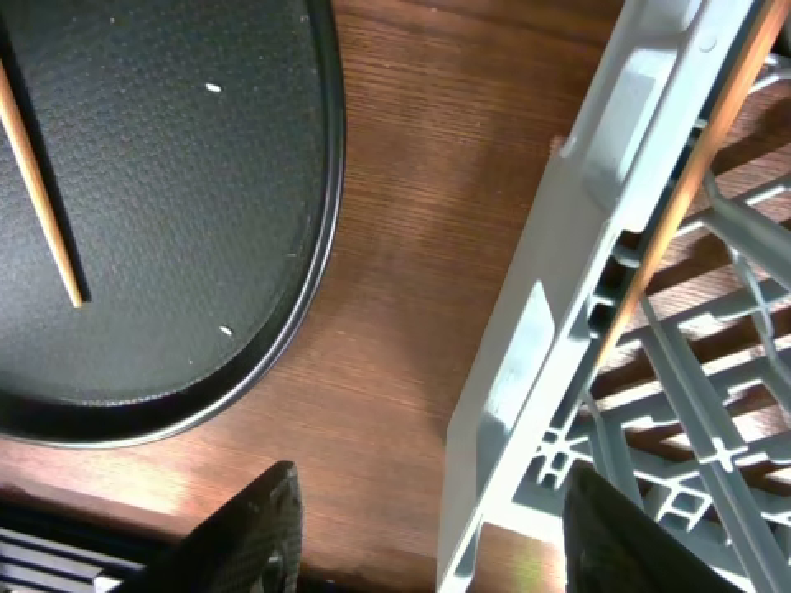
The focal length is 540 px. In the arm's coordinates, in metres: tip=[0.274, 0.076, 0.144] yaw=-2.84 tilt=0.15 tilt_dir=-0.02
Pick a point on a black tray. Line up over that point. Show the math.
Black tray: at (191, 165)
Going straight down, the gripper lands at: (476, 244)
Offset right in the image ≈ -0.130 m
Offset up in the image ≈ 0.032 m
Image right, in the arm's axes = (cos(yaw), sin(yaw)) = (cos(-2.84), sin(-2.84)) = (-0.955, -0.297)
Image up, in the arm's axes = (-sin(yaw), cos(yaw)) = (0.297, -0.955)
Move = offset right * image right + offset up * image up = -0.130 * (-0.955, -0.297) + 0.032 * (0.297, -0.955) = (0.134, 0.008) m
Goal = tip + move = (0.274, 0.076) + (0.134, 0.008) = (0.408, 0.084) m
Distance to move = sqrt(0.134^2 + 0.008^2) = 0.134 m
Already lined up (within 0.02 m)? 0.134 >= 0.02, so no
